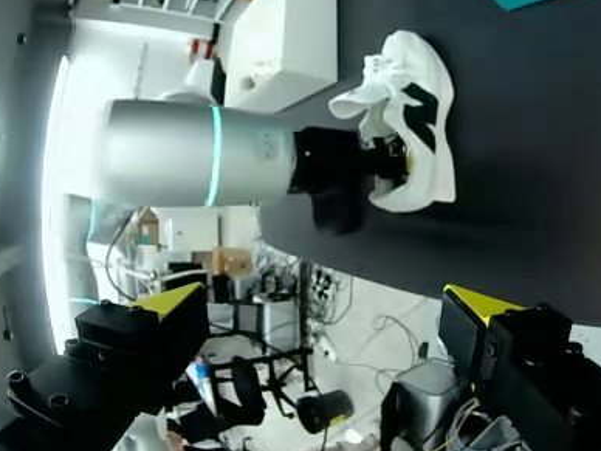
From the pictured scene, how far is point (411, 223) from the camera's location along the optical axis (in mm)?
507

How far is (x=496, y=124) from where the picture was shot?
0.361 metres

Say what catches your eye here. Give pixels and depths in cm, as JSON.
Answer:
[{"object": "shoe", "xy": [412, 120], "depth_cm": 39.8}]

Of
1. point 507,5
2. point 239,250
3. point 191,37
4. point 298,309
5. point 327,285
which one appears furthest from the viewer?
point 191,37

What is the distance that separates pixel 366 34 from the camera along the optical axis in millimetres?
571

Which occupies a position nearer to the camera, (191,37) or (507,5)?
(507,5)

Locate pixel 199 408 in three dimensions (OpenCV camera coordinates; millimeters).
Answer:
(-823, 1489, 2259)

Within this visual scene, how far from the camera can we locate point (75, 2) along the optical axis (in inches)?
132.83

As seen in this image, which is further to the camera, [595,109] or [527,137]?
[527,137]

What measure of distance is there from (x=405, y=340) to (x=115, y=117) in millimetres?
1577

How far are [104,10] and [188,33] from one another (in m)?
1.550

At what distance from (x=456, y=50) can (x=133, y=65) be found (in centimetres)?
519.6

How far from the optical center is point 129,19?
12.823 ft

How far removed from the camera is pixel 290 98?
2.544 feet

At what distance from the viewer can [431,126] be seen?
1.339ft

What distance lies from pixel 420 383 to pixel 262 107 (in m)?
1.068

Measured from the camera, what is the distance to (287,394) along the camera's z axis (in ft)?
8.237

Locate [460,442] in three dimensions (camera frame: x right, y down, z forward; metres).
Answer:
(0.510, 0.767, 0.839)
